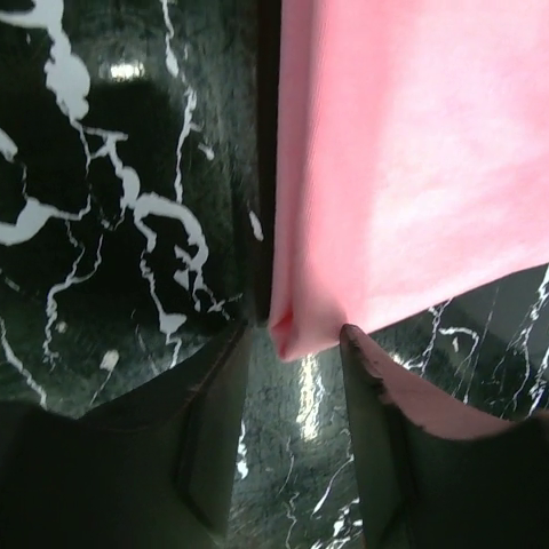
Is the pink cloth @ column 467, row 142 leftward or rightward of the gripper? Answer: right
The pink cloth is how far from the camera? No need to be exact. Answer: 15 cm
